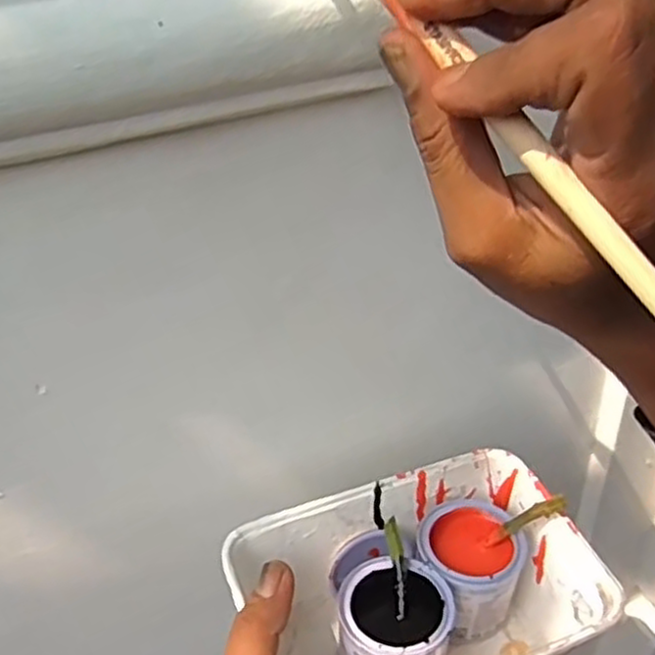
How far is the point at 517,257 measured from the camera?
23.8 centimetres

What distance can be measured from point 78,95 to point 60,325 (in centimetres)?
11.7

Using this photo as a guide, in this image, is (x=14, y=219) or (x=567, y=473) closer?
(x=14, y=219)

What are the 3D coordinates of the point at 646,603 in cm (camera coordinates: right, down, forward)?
(31.3, 27.3, 68.6)

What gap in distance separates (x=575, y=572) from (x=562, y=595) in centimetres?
1.9

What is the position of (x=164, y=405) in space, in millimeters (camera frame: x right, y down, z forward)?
(-90, 46, 404)

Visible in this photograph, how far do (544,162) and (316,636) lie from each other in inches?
11.11

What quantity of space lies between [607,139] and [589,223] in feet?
0.079

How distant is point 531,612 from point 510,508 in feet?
0.196

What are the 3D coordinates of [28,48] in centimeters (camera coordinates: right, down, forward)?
(-10.5, -9.5, 27.5)

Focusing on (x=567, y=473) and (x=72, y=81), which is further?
(x=567, y=473)

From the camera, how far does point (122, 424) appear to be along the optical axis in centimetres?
39.8

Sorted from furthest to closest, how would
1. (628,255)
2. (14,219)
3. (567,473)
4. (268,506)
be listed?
(567,473), (268,506), (14,219), (628,255)

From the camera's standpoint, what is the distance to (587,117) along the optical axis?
0.190 metres

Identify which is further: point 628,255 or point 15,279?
point 15,279

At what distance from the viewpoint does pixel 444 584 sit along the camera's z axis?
35.4 cm

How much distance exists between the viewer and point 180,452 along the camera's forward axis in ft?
1.402

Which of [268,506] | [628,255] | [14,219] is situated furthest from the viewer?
[268,506]

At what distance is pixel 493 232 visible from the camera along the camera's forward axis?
23.8 centimetres

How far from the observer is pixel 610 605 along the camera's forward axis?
13.21 inches

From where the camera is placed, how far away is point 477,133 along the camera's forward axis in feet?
0.746

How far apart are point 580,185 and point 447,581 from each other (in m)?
0.223

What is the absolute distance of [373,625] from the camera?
35.5cm
